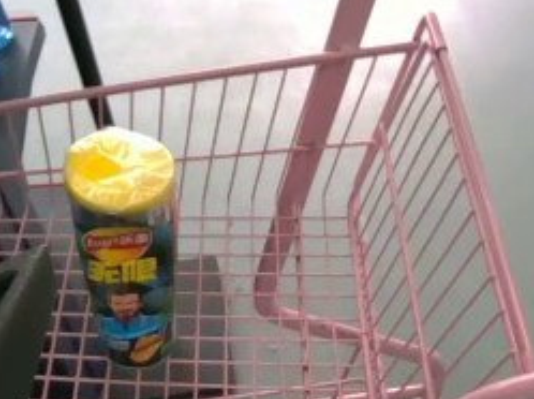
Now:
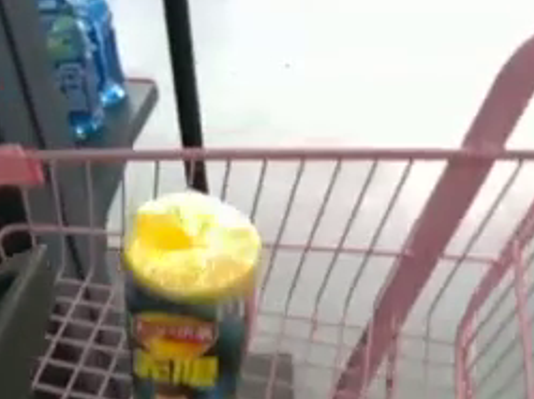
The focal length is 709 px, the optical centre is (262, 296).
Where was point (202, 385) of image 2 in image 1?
[147, 280]
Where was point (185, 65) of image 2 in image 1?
[70, 4]
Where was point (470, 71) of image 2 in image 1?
out of view
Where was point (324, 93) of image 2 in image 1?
out of view
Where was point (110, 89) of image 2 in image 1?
out of view
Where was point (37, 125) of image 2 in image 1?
out of view
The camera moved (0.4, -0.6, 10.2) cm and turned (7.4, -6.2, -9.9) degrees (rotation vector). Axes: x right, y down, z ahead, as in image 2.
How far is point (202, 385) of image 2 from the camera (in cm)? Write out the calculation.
Same point in image 1: (147, 280)
Lens distortion: small
With the camera's turn undone = (147, 280) rotated by (-7.4, 6.2, 9.9) degrees = (221, 358)
Shift in y = 358 - 385 = -27 px
Pixels from centre = 358 - 296 = 62 px
Depth = (focal length × move down - pixels from centre × move ahead) / shift = (709 × (-0.6) - 62 × 10.2) / (-27) = (-425.4 - 632.4) / (-27) = -1057.8 / (-27) = 39.2 cm
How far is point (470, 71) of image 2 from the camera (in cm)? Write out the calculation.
Same point in image 1: out of view, so can't triangulate
Estimated depth ≈ 209.2 cm
